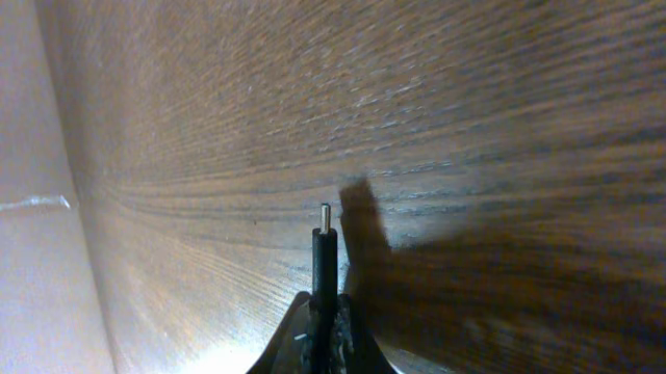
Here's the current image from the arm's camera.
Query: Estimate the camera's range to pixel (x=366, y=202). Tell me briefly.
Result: The distance between the lens and pixel (x=366, y=202) is 0.088 m.
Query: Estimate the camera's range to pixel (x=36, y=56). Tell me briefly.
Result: The distance between the lens and pixel (x=36, y=56) is 0.547 m.
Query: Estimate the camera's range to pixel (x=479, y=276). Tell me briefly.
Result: The distance between the lens and pixel (x=479, y=276) is 0.069 m.
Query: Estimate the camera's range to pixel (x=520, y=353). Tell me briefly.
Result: The distance between the lens and pixel (x=520, y=353) is 0.065 m.
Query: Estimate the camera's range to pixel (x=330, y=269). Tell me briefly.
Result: The distance between the lens and pixel (x=330, y=269) is 0.088 m.
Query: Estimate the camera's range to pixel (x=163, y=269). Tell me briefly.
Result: The distance between the lens and pixel (x=163, y=269) is 0.242 m.
